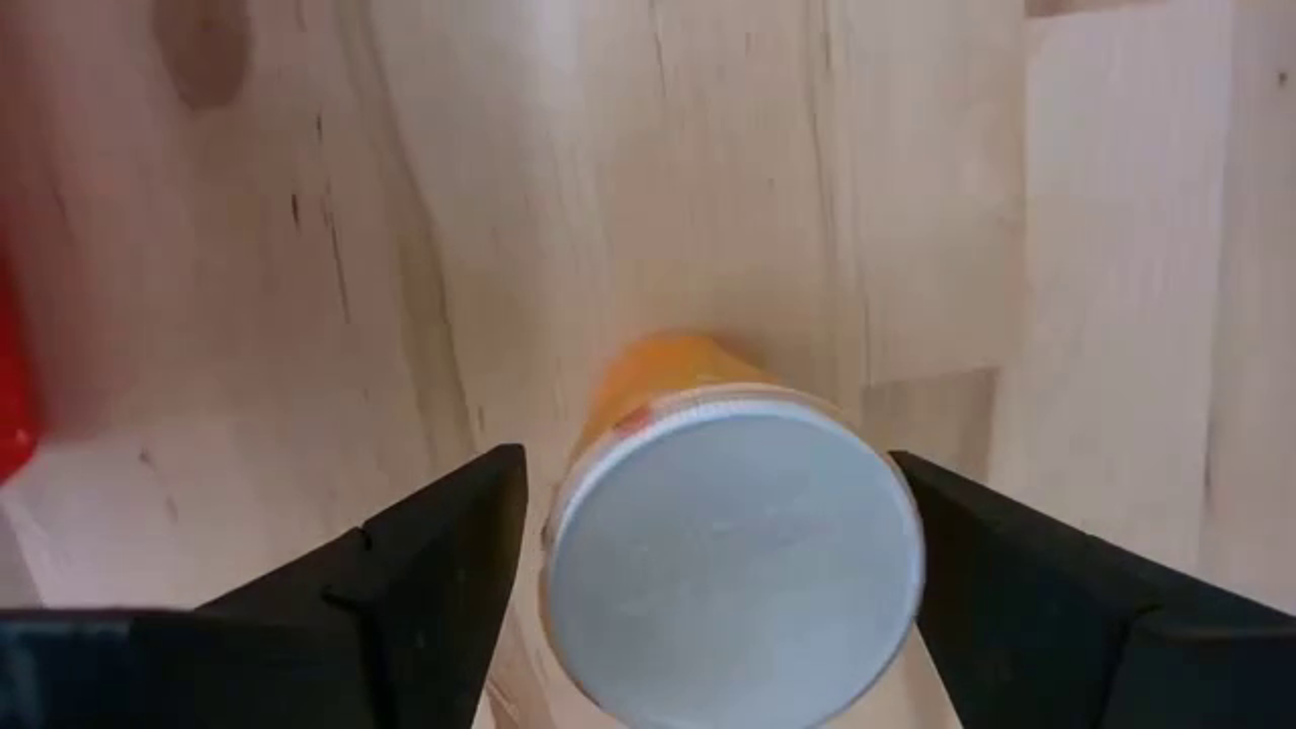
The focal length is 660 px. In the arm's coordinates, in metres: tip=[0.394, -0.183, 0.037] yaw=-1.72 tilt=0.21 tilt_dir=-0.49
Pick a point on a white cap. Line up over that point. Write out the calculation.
White cap: pixel (730, 557)
Spot straight below the gripper: (713, 484)
Gap right in the picture ≈ -0.003 m
Gap up in the picture ≈ 0.003 m
Picture right, in the arm's axes = (cos(yaw), sin(yaw)) = (cos(-1.72), sin(-1.72)) = (-0.149, -0.989)
Picture up, in the arm's axes = (-sin(yaw), cos(yaw)) = (0.989, -0.149)
Move = gap right * picture right + gap up * picture up = -0.003 * (-0.149, -0.989) + 0.003 * (0.989, -0.149) = (0.003, 0.003) m
New position = tip + move = (0.394, -0.183) + (0.003, 0.003) = (0.397, -0.180) m
Length of the move = sqrt(0.003^2 + 0.003^2) = 0.004 m
Lined up before the move (within 0.02 m)? 0.004 < 0.02, so yes
